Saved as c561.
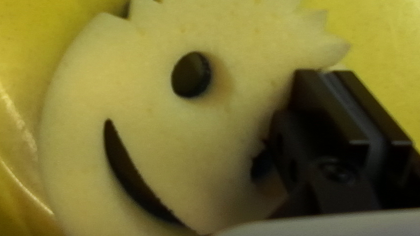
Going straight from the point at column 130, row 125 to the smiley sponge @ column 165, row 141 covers 1.1 centimeters.
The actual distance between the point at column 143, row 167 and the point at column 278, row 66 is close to 4.9 centimeters.
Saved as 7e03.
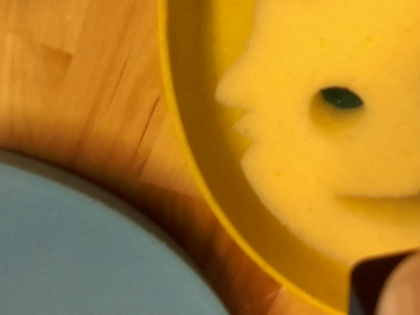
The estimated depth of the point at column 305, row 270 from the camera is 21.9 centimeters.
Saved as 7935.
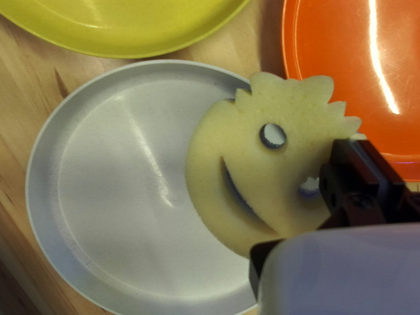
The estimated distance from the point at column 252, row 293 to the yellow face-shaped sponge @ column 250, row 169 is 19.8 centimeters.
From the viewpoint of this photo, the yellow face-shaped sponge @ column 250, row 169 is 16.0 centimeters away.
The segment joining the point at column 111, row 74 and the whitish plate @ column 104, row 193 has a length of 11.0 centimeters.
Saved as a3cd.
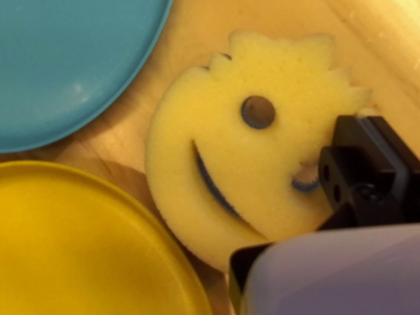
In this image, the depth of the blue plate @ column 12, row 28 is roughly 27.0 centimeters.
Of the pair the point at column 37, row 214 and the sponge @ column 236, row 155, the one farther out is the point at column 37, row 214.
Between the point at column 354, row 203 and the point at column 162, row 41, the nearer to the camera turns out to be the point at column 354, row 203.
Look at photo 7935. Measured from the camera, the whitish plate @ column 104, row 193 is 28.8 centimeters away.
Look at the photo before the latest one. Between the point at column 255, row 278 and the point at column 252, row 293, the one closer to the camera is the point at column 255, row 278.
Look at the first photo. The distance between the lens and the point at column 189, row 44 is 15.2 centimeters.
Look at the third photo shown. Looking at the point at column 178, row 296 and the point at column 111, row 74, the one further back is the point at column 178, row 296.
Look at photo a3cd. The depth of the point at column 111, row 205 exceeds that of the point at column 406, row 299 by 19.8 centimeters.
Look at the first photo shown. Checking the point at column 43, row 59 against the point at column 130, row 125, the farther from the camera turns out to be the point at column 43, row 59.
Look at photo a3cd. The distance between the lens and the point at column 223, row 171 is 16.4 centimeters.
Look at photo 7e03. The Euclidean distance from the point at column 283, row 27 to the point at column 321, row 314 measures 15.0 centimeters.
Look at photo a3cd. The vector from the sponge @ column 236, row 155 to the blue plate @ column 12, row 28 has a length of 20.2 centimeters.
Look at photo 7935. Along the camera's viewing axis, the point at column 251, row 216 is 16.8 centimeters out.
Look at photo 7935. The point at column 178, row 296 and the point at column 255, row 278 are 25.6 centimeters apart.
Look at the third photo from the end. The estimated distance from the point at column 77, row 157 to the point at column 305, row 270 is 9.5 centimeters.
